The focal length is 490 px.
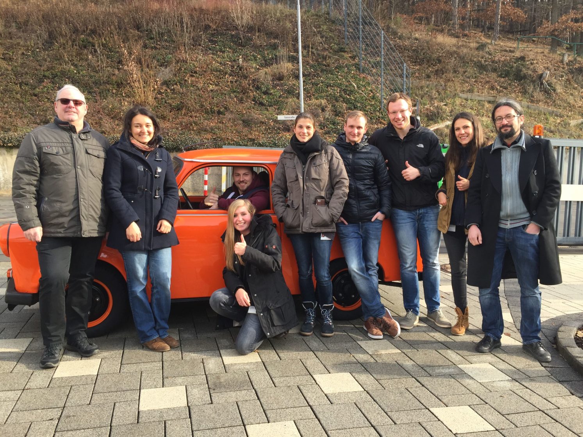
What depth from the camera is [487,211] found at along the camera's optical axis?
4199mm

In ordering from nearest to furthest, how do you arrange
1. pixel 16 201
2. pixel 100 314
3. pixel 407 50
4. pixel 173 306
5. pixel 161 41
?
1. pixel 16 201
2. pixel 100 314
3. pixel 173 306
4. pixel 161 41
5. pixel 407 50

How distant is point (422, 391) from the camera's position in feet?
11.3

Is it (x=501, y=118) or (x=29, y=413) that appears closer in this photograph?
(x=29, y=413)

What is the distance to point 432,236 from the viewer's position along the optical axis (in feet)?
15.4

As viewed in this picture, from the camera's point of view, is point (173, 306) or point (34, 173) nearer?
point (34, 173)

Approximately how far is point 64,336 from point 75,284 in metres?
0.58

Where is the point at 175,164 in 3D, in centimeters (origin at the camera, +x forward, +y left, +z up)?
(461, 110, 52)

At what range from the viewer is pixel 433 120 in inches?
920

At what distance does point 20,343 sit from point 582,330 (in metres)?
5.11

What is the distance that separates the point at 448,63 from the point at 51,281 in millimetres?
28934

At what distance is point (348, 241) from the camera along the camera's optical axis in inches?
179

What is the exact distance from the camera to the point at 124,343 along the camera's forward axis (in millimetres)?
4234

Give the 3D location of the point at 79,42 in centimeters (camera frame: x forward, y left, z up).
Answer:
(2367, 1033, 858)

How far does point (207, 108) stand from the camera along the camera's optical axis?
21.4 m

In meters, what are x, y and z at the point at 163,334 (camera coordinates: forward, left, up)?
(4.20, 1.11, -1.00)

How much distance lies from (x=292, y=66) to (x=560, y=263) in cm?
1916

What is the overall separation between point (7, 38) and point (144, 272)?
24.9 metres

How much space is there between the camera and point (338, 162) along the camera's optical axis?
14.5 feet

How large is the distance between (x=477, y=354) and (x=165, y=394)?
260 centimetres

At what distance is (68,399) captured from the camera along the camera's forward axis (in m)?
3.22

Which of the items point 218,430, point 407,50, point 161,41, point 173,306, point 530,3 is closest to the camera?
point 218,430

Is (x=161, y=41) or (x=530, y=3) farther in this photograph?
(x=530, y=3)
